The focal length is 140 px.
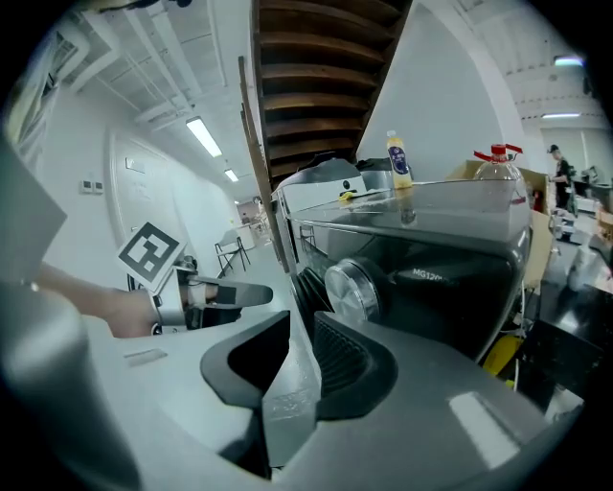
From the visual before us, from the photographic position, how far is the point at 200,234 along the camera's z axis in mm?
2140

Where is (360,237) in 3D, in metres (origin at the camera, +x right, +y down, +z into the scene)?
(0.049, -0.006, 0.122)

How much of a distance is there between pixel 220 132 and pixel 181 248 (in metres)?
2.904

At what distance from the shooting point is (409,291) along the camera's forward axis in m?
0.077

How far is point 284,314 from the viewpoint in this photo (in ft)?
0.309

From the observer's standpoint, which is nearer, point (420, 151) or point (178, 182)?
point (420, 151)

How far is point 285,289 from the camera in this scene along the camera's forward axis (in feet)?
5.190

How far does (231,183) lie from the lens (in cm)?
361.7

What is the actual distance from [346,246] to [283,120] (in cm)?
157.0

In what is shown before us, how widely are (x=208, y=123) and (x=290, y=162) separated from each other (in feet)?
5.017

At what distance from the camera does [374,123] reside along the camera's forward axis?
1.164 m

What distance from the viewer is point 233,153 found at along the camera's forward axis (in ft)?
9.022

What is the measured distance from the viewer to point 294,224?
0.325 m

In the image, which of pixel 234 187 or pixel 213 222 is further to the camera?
pixel 234 187

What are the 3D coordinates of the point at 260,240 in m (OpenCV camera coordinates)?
(-1.200, -0.094, 3.762)

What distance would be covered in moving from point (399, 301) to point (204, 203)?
330.2cm

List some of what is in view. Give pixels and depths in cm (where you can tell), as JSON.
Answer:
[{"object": "ribbed drum gasket", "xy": [307, 283]}, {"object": "yellow bottle", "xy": [397, 158], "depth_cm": 40.9}, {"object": "silver knob", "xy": [350, 293], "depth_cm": 10.6}]

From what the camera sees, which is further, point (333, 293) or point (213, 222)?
point (213, 222)
